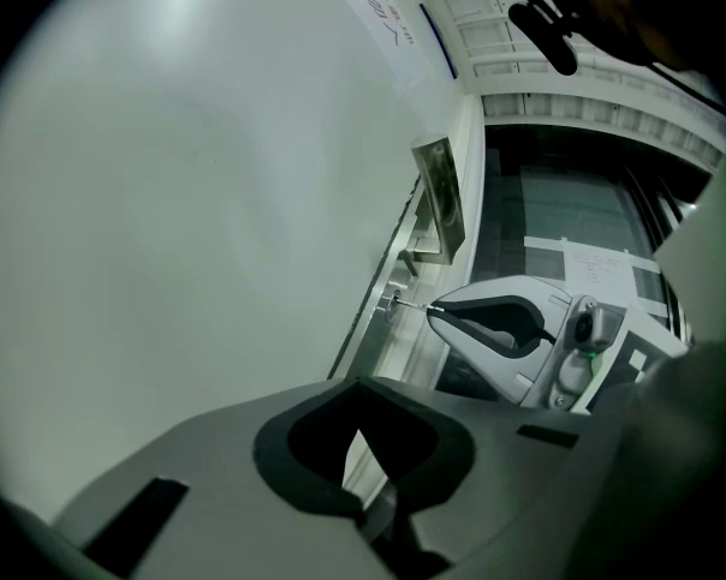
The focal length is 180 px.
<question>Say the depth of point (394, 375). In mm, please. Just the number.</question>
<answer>210</answer>
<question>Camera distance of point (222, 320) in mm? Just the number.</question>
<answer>81</answer>
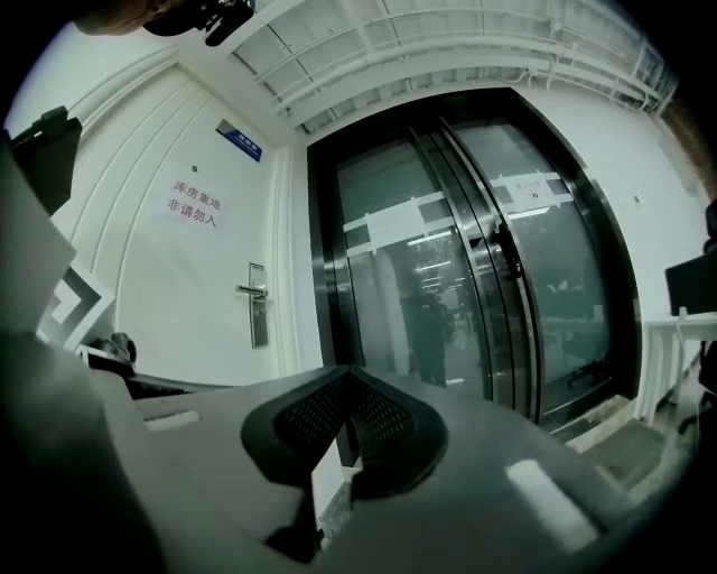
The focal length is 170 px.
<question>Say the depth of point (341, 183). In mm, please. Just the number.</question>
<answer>1180</answer>
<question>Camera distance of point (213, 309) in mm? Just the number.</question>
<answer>444</answer>
